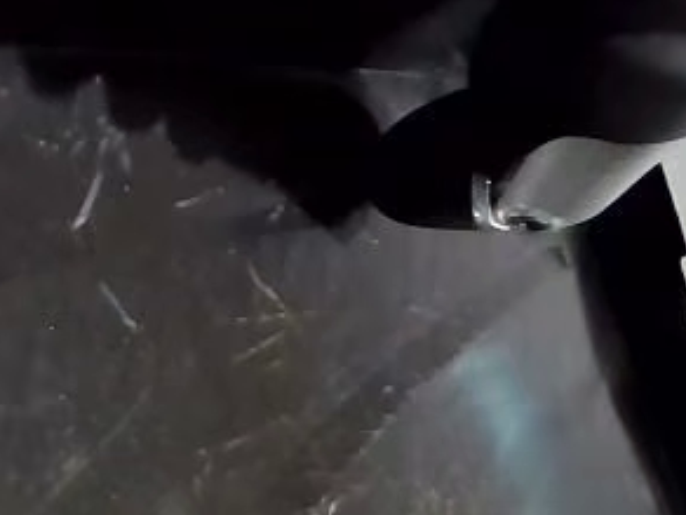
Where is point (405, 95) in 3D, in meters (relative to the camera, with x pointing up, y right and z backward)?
(0.026, 0.009, -0.114)

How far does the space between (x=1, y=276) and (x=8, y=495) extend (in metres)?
0.025

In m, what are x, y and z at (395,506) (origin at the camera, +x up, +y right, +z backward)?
(-0.040, 0.008, -0.118)

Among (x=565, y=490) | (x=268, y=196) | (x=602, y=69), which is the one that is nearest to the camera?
(x=602, y=69)

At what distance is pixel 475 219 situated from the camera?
4.03 inches

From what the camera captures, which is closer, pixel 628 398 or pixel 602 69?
pixel 602 69

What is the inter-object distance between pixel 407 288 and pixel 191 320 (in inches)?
1.70

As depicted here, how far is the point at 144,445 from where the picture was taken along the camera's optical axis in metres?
0.090

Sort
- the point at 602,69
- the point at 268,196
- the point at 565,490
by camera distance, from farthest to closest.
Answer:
the point at 565,490 > the point at 268,196 > the point at 602,69

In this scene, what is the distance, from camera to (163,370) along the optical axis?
0.299 ft

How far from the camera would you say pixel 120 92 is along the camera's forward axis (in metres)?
0.093

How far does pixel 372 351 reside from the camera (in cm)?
11.6

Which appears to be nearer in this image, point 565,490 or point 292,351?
point 292,351

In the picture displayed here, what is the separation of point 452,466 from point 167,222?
6.9 centimetres

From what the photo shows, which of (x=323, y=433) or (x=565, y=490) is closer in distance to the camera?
(x=323, y=433)

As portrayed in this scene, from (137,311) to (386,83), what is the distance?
0.054 m

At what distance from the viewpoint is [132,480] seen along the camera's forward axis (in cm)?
8.9

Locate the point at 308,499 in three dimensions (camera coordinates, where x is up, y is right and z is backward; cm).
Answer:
(-3.6, -0.6, -10.6)

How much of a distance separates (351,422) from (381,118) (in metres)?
0.048

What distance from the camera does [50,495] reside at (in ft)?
0.266

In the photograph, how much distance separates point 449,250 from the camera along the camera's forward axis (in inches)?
5.22

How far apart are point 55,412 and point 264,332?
0.031 metres

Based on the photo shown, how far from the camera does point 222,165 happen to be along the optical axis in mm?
98
